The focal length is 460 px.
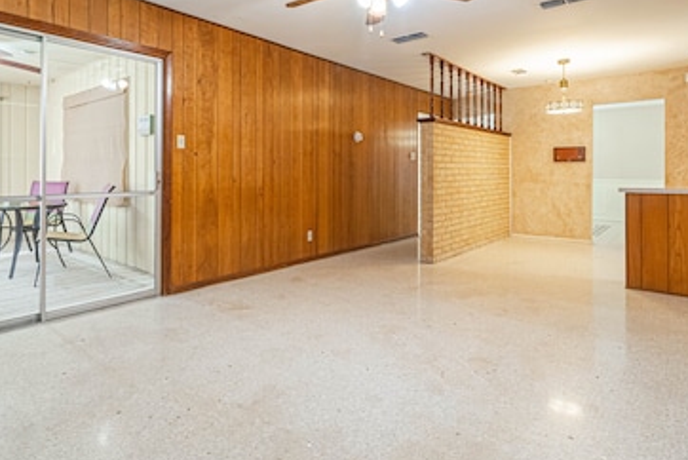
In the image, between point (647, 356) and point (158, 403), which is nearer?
point (158, 403)

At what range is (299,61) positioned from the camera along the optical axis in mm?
5045

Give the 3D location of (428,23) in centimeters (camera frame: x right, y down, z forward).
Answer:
(78, -198, 421)

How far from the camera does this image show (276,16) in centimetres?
386

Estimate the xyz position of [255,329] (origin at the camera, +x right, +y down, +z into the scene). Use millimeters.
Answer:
(-639, 659, 3233)

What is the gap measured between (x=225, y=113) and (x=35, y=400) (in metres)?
2.87

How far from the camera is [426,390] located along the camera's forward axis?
246 cm

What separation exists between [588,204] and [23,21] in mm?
7429

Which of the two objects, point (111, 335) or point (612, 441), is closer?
point (612, 441)

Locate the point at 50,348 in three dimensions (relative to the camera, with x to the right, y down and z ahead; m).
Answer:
(-1.83, 0.72, 2.75)

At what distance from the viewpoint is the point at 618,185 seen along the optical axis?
700cm

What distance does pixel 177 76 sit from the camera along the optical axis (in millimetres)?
3760

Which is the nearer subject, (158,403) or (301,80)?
(158,403)

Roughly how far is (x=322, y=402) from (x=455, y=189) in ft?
13.6

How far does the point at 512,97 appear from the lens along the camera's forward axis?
7.70 meters

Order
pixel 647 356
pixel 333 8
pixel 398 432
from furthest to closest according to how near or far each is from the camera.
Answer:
1. pixel 333 8
2. pixel 647 356
3. pixel 398 432

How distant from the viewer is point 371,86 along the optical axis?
638 centimetres

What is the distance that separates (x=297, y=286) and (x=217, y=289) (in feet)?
2.45

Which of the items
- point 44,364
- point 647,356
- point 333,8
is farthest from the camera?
point 333,8

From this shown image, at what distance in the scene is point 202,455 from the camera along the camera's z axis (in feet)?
6.07

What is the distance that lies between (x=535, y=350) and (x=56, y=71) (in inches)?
149

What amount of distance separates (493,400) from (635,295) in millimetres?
2646

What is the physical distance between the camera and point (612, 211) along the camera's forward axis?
23.5ft
